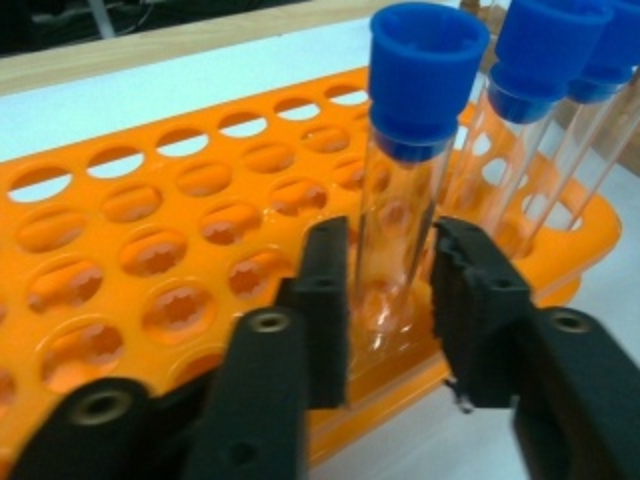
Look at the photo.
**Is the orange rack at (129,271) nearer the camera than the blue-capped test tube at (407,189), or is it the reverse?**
blue-capped test tube

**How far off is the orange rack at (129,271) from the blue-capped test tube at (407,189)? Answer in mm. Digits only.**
87

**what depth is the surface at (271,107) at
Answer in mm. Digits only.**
170

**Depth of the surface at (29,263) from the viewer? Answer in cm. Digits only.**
12.1

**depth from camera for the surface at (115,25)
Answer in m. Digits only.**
1.709

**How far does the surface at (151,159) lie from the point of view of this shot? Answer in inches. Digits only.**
5.9

